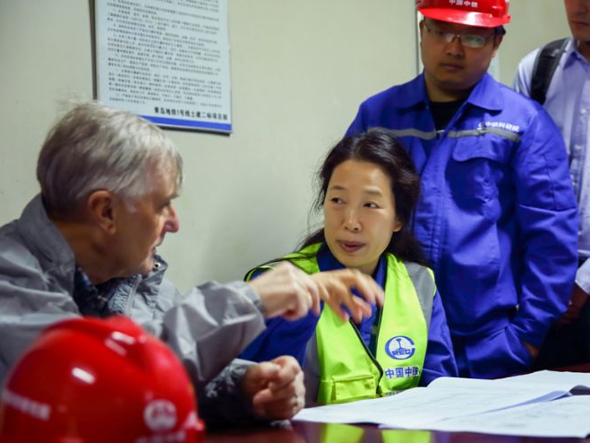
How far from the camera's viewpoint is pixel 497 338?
90.8 inches

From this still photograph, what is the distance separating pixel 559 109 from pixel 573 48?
0.21m

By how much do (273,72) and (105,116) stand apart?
1411 mm

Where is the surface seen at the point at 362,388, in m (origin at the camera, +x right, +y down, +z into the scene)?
(0.14, 0.36, 1.75)

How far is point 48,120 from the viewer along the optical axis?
6.69 ft

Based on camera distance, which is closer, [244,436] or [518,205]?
[244,436]

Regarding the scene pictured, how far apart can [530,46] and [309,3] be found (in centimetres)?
131

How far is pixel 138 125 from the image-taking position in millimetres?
1195

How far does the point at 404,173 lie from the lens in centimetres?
218

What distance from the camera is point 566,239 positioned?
2.36 metres

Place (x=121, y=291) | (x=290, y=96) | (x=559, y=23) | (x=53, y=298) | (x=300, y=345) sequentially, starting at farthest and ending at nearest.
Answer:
(x=559, y=23), (x=290, y=96), (x=300, y=345), (x=121, y=291), (x=53, y=298)

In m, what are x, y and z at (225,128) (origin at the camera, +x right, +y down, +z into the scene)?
(-0.20, -0.27, 2.39)

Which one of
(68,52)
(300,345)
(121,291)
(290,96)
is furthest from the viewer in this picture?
(290,96)

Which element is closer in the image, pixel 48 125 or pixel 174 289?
pixel 174 289

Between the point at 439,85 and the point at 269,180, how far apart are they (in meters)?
0.59

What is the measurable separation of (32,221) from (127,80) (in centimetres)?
104

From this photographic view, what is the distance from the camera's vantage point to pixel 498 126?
2.38m

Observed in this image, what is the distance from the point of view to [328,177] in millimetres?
2262

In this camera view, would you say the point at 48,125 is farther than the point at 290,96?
No

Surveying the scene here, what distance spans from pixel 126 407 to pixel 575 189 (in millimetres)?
2223

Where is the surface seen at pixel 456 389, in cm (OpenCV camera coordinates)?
(30, 31, 150)

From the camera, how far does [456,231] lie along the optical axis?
91.0 inches

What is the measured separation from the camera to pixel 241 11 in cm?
246
